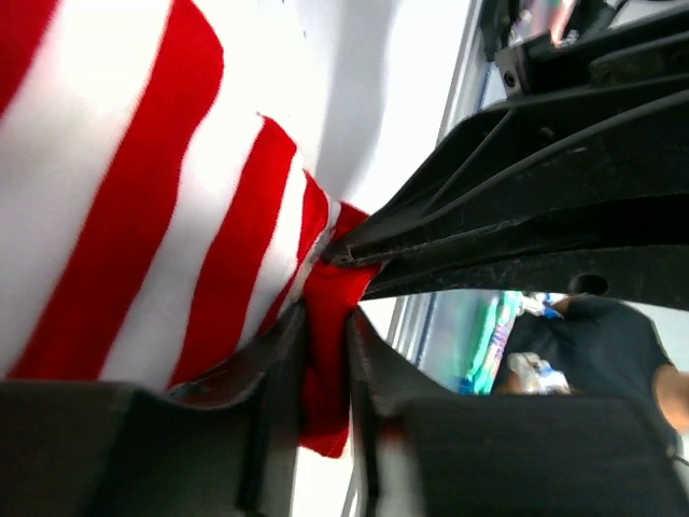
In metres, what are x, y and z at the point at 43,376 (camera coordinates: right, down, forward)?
(-0.054, 0.021, 0.076)

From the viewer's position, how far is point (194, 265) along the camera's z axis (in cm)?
10.2

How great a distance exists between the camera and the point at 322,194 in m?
0.144

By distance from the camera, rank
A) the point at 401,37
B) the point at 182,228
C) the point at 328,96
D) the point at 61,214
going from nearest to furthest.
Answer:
the point at 61,214, the point at 182,228, the point at 328,96, the point at 401,37

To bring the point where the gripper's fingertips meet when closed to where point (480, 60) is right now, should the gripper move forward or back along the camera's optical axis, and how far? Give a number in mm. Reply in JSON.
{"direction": "forward", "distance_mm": 178}

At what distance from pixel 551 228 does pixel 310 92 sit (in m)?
0.084

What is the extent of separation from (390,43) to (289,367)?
0.149m

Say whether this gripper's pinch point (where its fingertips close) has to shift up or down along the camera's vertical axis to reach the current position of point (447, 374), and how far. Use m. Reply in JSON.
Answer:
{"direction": "down", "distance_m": 0.114}

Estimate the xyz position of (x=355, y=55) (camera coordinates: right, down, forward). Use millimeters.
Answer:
(5, -76, 155)

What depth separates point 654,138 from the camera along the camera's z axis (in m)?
0.086

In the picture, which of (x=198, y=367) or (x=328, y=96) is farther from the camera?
(x=328, y=96)

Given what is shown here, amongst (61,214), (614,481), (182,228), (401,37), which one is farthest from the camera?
(401,37)

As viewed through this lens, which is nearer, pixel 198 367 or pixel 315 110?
pixel 198 367

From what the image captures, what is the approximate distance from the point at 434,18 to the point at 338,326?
0.179m

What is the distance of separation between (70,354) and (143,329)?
0.049ft

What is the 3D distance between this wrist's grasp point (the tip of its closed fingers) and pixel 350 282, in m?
0.020

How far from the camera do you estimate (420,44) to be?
21.0cm

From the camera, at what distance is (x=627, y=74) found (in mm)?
102

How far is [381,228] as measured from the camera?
0.456ft

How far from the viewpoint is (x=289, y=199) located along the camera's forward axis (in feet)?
0.408

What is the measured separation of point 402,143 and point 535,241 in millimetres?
118

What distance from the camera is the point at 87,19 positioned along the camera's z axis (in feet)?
0.228

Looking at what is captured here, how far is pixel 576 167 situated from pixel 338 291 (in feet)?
0.240

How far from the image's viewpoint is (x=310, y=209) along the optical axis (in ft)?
0.444

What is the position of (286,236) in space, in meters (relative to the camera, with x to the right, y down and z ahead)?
(-0.017, -0.007, 0.125)

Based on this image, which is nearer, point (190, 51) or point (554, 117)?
point (190, 51)

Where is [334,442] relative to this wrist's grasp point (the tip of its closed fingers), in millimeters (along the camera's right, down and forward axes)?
(3, 39, -17)
